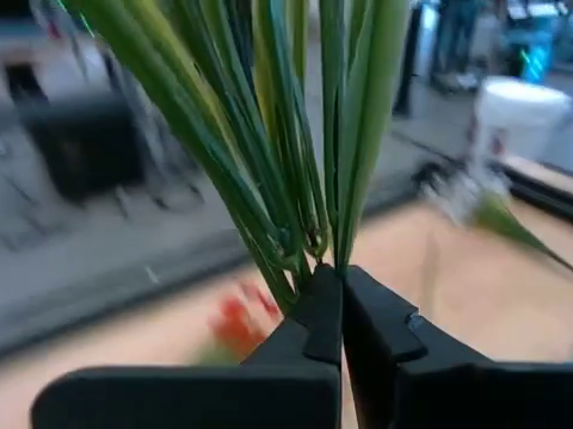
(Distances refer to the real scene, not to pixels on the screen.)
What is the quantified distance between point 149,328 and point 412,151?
2.72 m

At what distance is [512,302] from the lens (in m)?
0.48

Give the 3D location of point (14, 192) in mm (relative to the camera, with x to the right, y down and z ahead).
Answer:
(-1684, -136, 2437)

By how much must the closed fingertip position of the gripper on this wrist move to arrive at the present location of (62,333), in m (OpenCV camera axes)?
(-0.262, 0.112, 0.324)

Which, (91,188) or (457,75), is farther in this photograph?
(457,75)

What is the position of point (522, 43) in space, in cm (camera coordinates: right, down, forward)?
(251.7, -182.8, 402.2)

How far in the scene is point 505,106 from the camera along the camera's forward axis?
2147mm

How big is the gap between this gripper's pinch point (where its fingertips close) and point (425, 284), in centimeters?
44.0

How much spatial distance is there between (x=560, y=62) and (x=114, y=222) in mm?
4870

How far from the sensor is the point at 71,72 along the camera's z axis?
2.58 metres

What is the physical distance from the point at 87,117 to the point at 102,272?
0.92m

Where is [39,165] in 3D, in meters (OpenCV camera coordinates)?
(-1.673, -0.336, 2.668)

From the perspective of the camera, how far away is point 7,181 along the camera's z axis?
254.9cm

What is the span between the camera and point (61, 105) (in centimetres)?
218.1

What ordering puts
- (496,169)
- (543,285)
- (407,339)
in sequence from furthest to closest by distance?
(496,169) > (543,285) > (407,339)

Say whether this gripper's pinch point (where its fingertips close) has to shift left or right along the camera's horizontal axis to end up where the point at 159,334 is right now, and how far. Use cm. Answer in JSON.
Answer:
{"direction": "left", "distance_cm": 15.7}

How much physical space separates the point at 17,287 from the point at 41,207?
69.7cm

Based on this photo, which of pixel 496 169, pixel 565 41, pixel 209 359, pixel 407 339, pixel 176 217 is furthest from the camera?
pixel 565 41

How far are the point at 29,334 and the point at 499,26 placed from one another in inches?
191.16

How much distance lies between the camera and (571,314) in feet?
1.51

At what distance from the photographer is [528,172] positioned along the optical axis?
0.77 metres

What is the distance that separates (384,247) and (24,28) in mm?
2719

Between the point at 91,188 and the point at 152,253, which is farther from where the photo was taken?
the point at 91,188

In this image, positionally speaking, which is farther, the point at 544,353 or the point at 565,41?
the point at 565,41

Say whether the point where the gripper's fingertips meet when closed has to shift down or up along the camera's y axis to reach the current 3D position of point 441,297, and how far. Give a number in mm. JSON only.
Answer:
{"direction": "down", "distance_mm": 86}

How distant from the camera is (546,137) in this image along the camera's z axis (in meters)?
2.15

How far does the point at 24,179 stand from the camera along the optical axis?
8.456 ft
